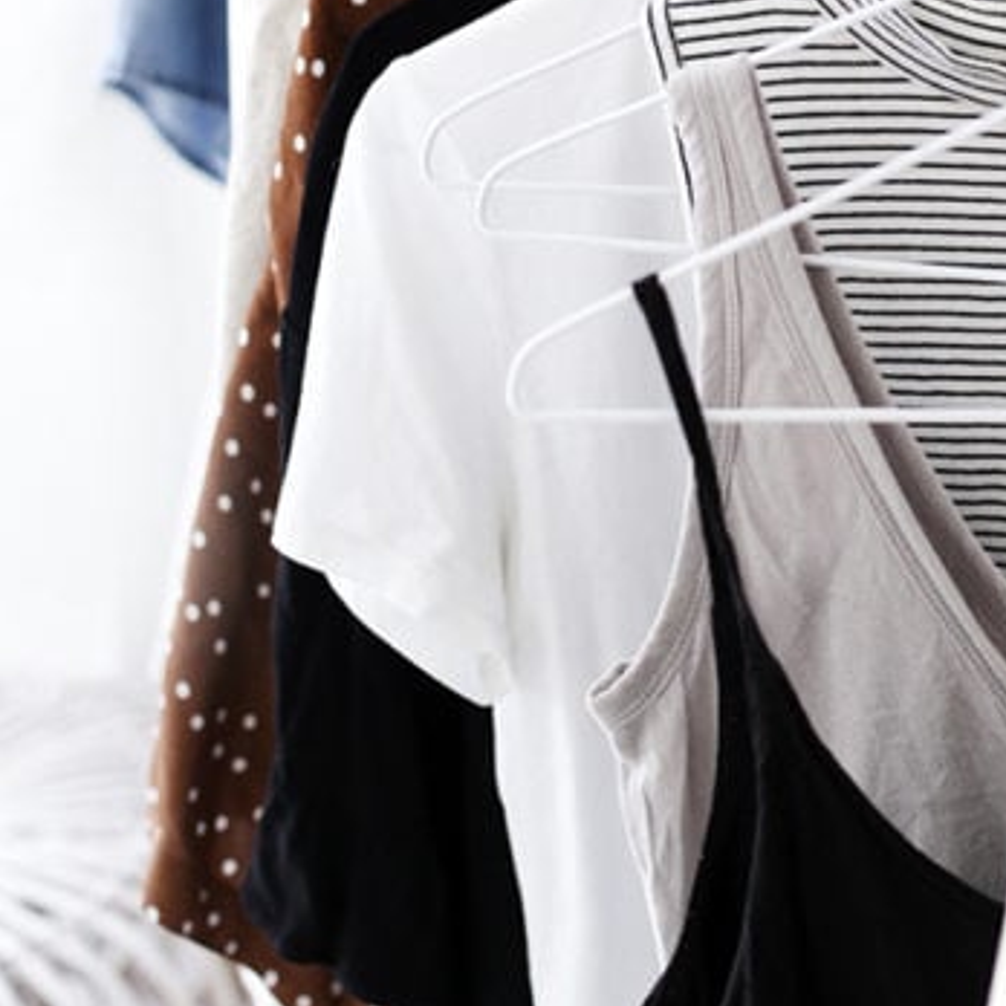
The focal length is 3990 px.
The depth of the shirt sleeve located at (x=403, y=414) is 5 feet.
The depth of the brown polka dot top located at (x=241, y=510) is 5 feet.
